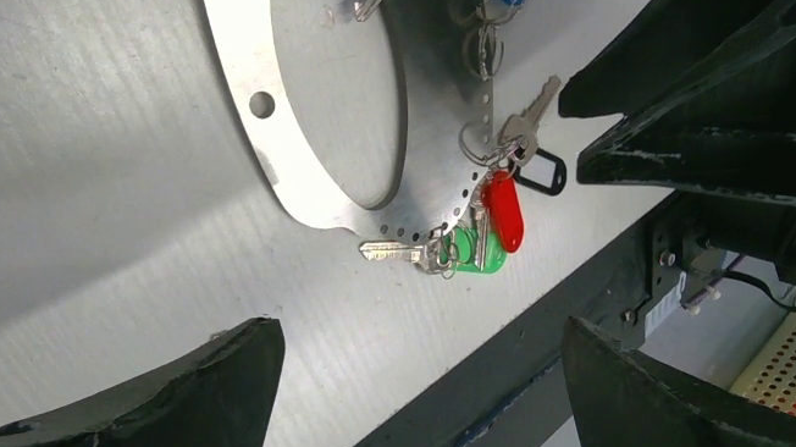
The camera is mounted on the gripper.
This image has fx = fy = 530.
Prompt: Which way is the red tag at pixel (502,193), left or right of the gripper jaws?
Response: right

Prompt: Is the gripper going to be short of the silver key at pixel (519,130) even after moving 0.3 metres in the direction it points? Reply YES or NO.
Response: NO

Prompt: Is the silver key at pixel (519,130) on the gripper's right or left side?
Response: right

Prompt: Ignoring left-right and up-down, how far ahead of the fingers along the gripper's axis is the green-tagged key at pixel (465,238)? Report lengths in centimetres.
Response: 10.7 centimetres

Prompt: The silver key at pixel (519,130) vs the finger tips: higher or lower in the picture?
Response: higher

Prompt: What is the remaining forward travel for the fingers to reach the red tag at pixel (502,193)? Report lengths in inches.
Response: 5.0 inches

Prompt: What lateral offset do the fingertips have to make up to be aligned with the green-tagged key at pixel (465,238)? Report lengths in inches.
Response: right 0.9 inches

